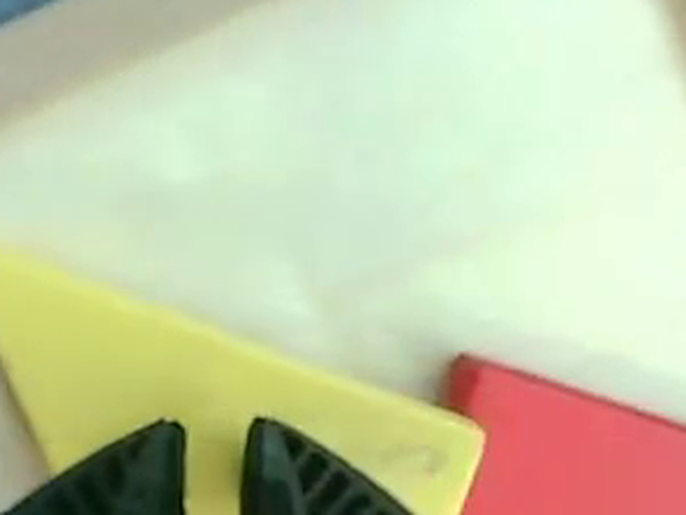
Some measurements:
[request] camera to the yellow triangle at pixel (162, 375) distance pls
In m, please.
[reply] Maybe 0.124 m.
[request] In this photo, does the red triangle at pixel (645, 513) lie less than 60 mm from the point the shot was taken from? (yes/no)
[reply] No.
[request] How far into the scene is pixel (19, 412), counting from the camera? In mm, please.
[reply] Its depth is about 122 mm.
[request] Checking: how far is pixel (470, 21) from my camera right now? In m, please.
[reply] It's 0.135 m away.
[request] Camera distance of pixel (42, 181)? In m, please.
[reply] Around 0.127 m.
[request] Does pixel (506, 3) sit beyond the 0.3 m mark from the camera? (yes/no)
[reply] No.
